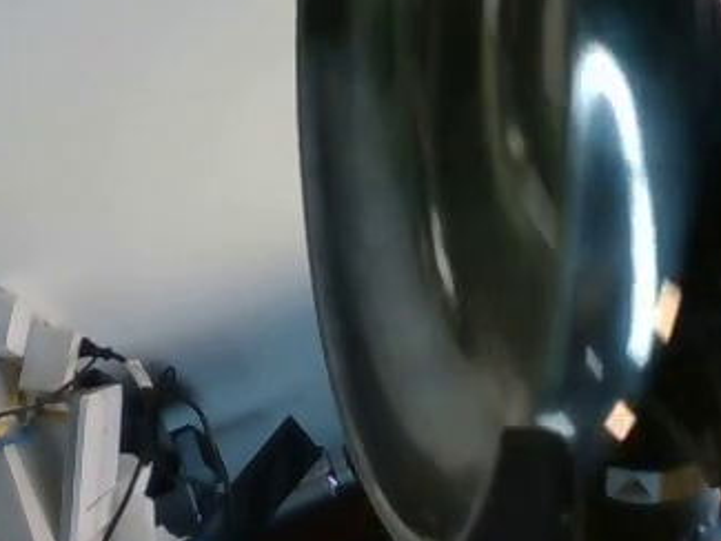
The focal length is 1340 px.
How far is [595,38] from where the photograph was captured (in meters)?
0.156

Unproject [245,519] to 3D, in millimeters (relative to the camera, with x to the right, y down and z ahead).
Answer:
(-142, 310, 1706)

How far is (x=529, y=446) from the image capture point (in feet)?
0.349

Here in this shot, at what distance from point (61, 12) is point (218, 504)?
38.03 inches

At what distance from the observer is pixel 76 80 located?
3.087 feet

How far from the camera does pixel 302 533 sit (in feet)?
5.863

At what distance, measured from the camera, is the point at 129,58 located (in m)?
0.939

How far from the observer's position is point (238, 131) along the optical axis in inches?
42.60

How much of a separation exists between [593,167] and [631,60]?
0.013 m

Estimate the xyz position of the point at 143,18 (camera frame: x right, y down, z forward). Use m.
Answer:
(-0.145, -0.169, 0.905)

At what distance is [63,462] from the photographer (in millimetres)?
1409

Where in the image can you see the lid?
(495, 87)

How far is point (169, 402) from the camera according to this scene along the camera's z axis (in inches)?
61.44
